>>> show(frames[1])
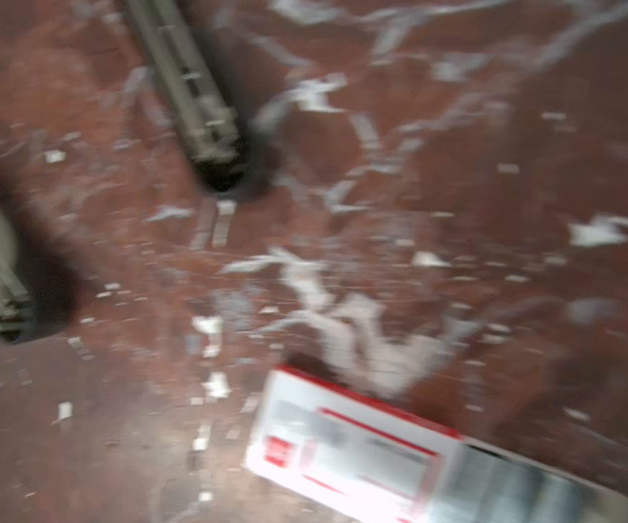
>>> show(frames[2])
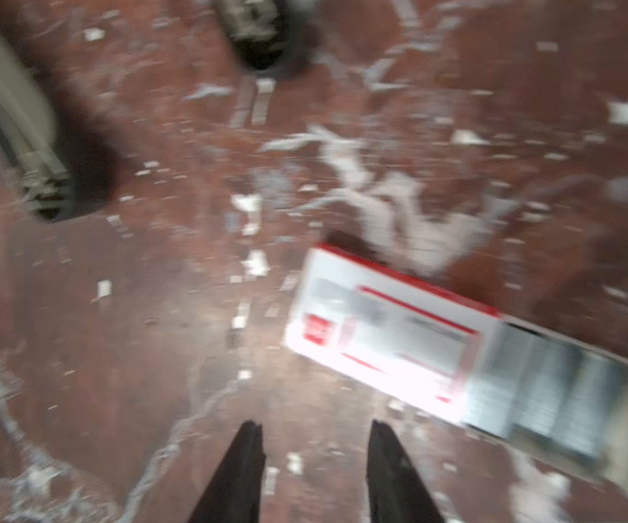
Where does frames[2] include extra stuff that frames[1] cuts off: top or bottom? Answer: bottom
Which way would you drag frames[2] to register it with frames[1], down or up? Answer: down
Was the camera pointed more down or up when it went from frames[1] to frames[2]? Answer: down
